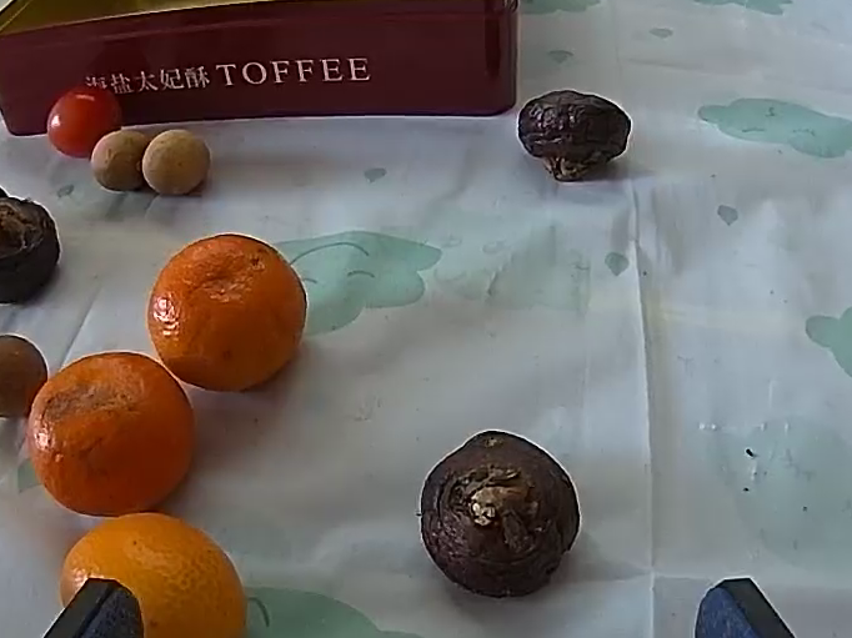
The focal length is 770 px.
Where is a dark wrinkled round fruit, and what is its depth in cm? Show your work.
Position in the image: (497, 507)
Opposite edges: (442, 460), (553, 571)
Size in the image = sqrt((553 - 442)^2 + (571 - 460)^2) = 157 px
Real size ≈ 3.4 cm
Distance from the camera = focal length * real size / size in the image = 770 * 3.4 / 157 = 16.7 cm
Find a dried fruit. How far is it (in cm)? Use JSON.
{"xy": [566, 129], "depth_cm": 24.0}
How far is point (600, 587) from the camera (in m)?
0.164
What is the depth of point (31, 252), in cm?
22.6
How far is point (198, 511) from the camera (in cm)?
18.3
